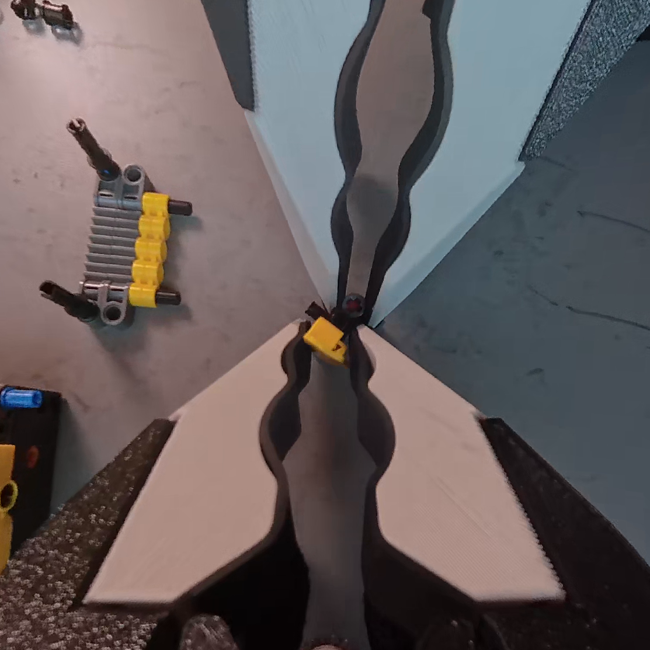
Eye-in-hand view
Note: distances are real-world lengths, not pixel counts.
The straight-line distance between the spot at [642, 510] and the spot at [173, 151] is 20.8 cm.
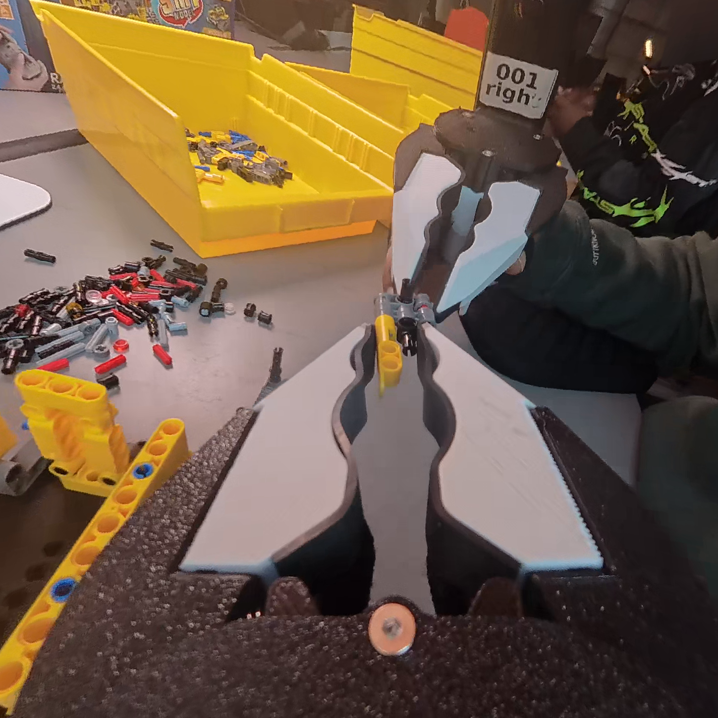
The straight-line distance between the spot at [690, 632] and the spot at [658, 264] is 32.7 cm.
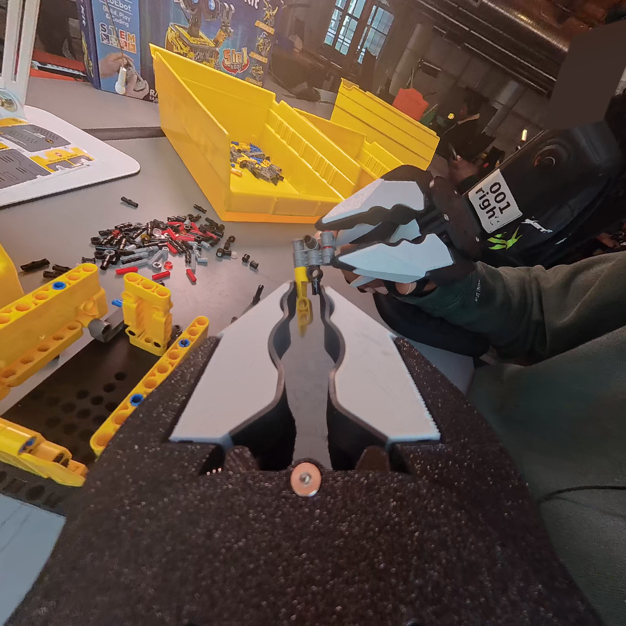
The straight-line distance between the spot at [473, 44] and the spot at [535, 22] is 81.4 cm.
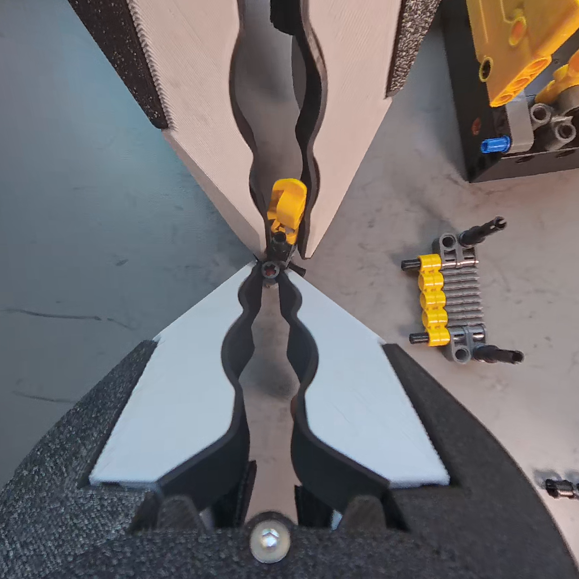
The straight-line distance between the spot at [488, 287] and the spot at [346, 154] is 9.5 cm.
